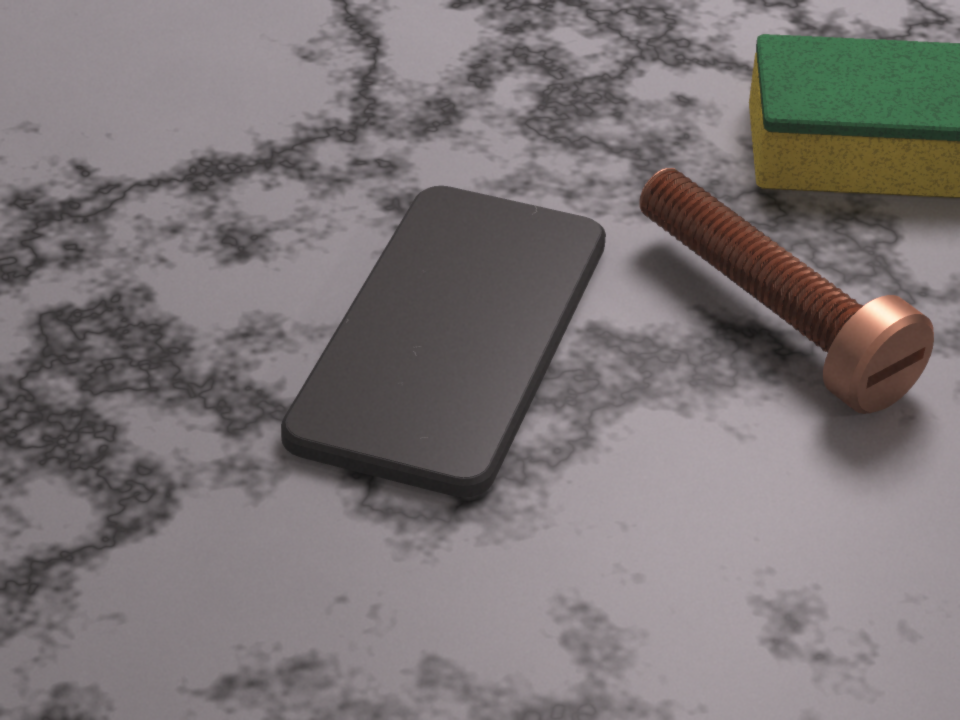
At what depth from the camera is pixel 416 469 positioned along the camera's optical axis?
0.718 meters

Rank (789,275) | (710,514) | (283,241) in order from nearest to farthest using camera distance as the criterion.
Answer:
(710,514), (789,275), (283,241)

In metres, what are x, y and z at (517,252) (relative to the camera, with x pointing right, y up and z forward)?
(0.013, 0.037, 0.802)

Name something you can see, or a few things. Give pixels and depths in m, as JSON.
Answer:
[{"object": "phone", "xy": [446, 342], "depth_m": 0.764}]

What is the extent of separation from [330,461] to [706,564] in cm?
12.2

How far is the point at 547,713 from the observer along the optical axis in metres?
0.655

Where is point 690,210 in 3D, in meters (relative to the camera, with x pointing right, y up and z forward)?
(0.072, 0.051, 0.794)

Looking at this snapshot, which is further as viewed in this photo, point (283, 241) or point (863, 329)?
point (283, 241)

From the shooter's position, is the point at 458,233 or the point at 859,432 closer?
the point at 859,432

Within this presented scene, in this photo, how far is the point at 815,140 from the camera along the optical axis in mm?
832

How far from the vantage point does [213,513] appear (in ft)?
2.335

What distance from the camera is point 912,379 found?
2.481ft

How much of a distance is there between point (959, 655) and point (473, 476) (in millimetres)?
156

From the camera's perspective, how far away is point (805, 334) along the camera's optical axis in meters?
0.764

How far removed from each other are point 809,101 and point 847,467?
162 millimetres

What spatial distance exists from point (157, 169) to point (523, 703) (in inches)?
11.15

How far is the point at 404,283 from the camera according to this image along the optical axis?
78.7 centimetres

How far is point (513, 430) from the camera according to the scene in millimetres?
735
